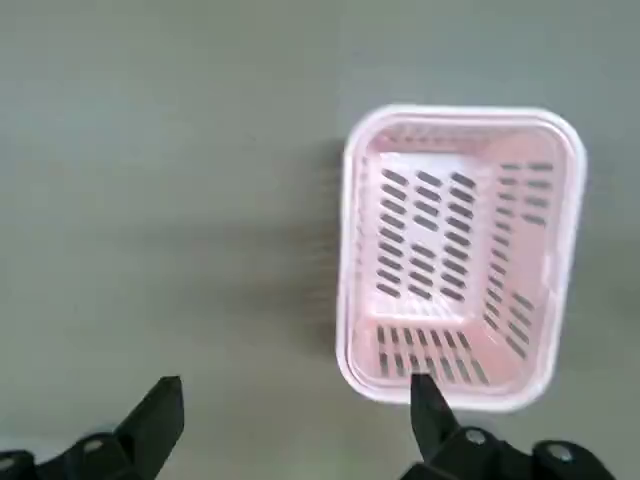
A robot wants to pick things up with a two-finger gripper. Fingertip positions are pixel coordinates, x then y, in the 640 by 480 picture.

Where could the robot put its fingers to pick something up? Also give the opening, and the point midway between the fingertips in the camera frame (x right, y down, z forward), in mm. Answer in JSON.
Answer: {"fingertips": [[325, 255], [370, 255]], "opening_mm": 43, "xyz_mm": [26, 13, 380]}

